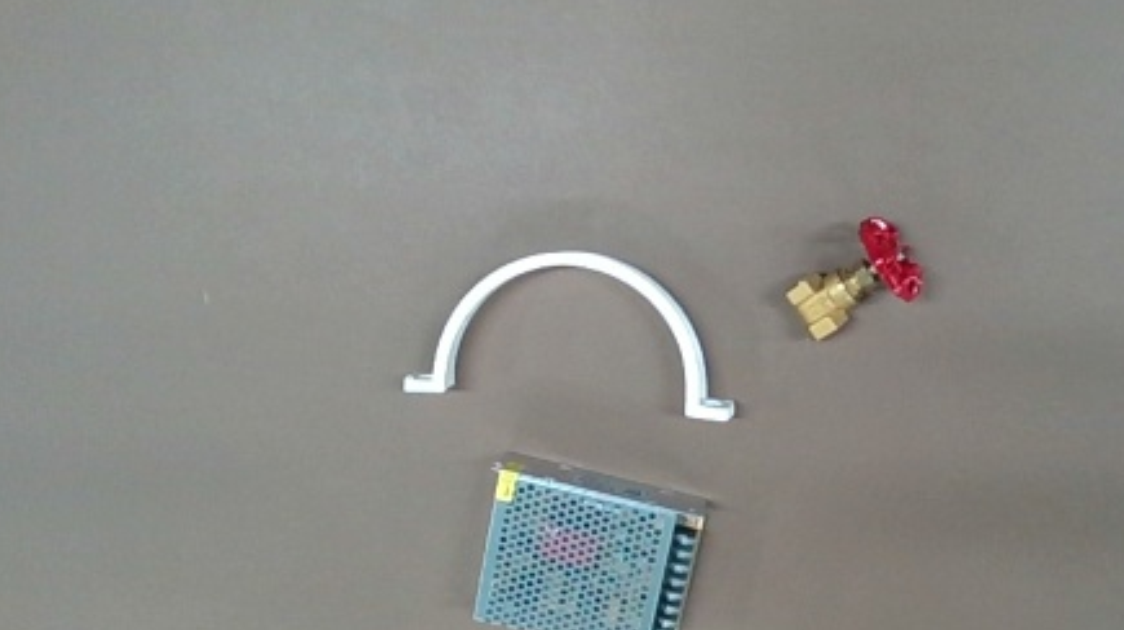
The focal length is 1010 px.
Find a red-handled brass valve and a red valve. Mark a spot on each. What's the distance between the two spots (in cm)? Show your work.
Red-handled brass valve: at (822, 298), depth ≈ 57.6 cm
Red valve: at (895, 269), depth ≈ 55.3 cm
Offset across the image ≈ 4.0 cm
Depth offset = 57.6 − 55.3 = 2.3 cm
Distance = √(offset across the image² + depth offset²) = √(4.0² + 2.3²) = 4.6 cm
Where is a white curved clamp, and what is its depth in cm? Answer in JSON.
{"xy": [696, 375], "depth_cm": 59.2}
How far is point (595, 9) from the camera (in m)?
0.58
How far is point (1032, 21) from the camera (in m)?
0.56
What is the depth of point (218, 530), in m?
0.66
